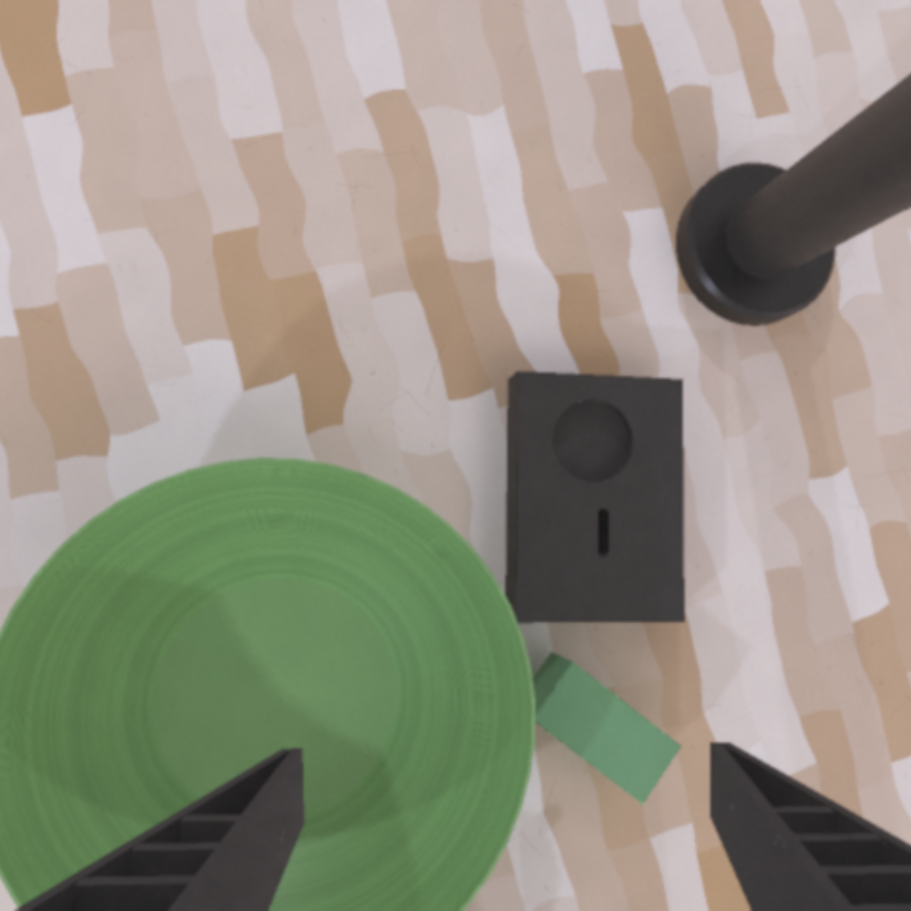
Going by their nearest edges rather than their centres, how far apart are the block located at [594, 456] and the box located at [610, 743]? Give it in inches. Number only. 0.7
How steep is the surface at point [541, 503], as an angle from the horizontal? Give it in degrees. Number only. 0
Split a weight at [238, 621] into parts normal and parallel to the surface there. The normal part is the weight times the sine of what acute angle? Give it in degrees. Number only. 90
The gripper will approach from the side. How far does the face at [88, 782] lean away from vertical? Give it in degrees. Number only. 38
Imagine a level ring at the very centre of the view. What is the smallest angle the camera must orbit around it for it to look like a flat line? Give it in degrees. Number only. 80
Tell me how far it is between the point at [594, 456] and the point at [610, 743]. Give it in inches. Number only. 5.6
